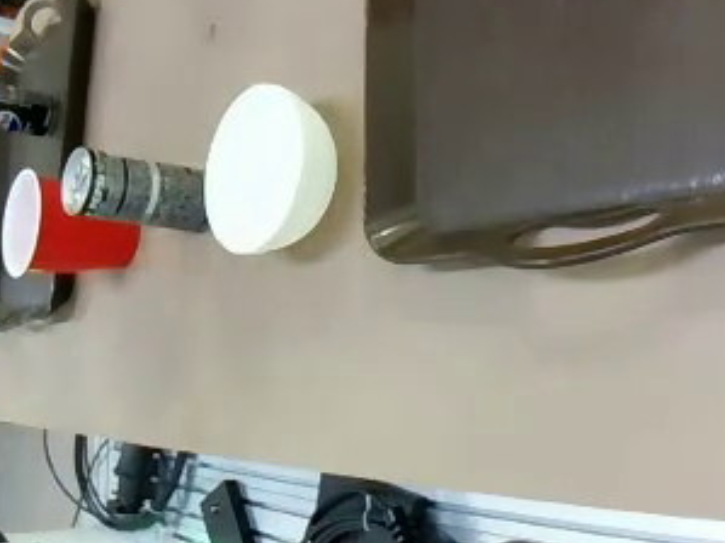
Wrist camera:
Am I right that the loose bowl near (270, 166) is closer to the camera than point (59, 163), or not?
yes
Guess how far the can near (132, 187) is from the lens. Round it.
64 cm
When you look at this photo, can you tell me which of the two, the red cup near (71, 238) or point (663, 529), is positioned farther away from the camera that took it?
the red cup near (71, 238)
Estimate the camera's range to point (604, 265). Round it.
42 cm
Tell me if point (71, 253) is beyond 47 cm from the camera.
yes
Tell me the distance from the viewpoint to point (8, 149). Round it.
109 cm
